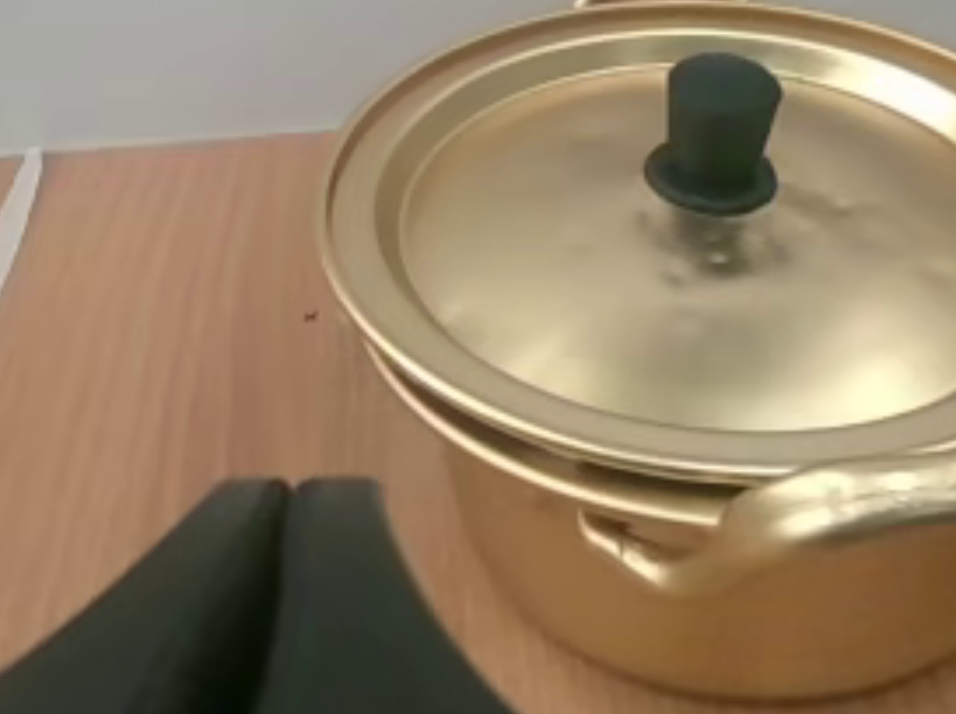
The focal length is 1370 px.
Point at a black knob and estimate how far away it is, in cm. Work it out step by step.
Pixel: (709, 173)
Endpoints: (708, 215), (720, 54)
Apparent size = √((720 - 708)² + (215 - 54)²) = 161 px
Actual size ≈ 3.3 cm
Distance from the camera = focal length × actual size / apparent size = 1370 × 3.3 / 161 = 28.1 cm
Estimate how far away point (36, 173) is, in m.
0.487
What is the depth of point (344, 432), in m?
0.356
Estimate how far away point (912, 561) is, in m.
0.237
